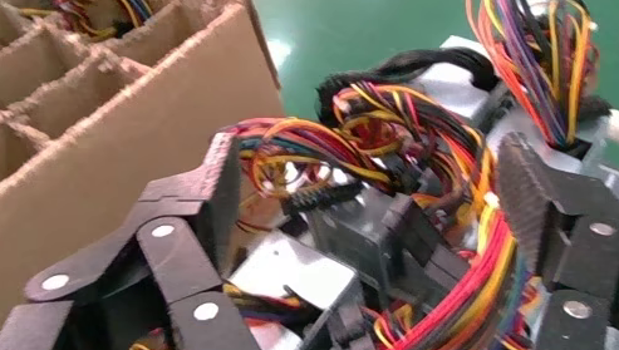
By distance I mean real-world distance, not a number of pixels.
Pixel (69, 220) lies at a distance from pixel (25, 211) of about 32 millimetres.
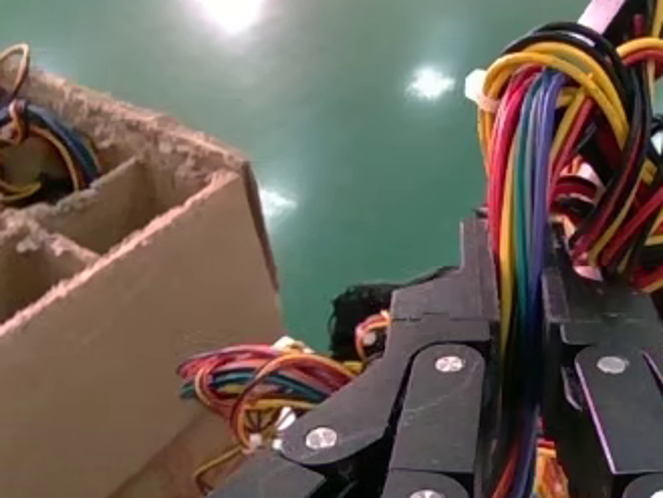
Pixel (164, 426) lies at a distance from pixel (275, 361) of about 189 millimetres.
